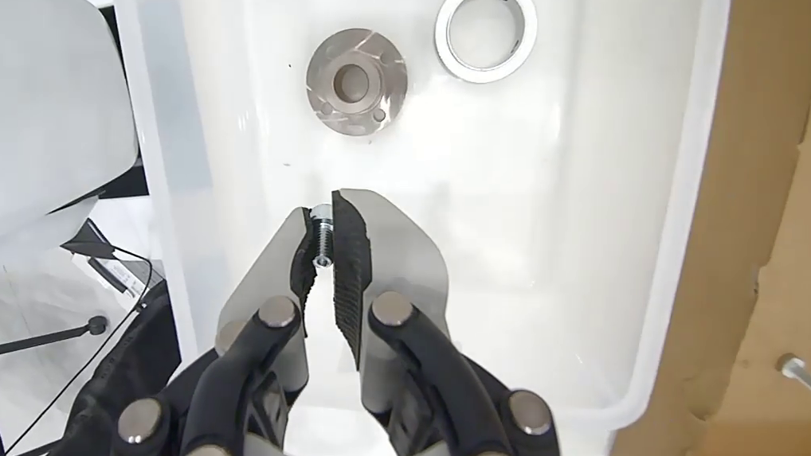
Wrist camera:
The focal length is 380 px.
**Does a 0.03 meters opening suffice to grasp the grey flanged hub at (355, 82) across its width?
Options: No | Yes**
No

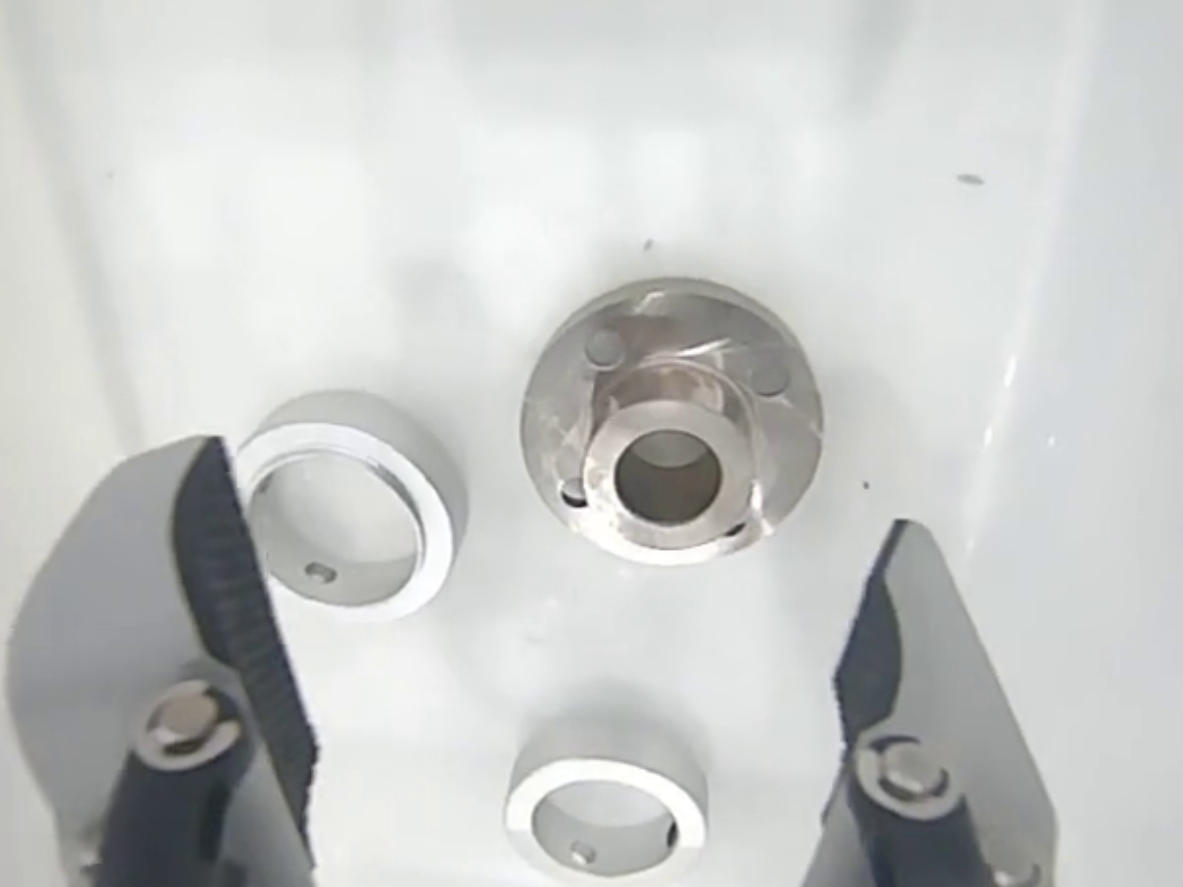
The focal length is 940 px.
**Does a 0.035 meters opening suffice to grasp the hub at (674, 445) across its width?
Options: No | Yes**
No

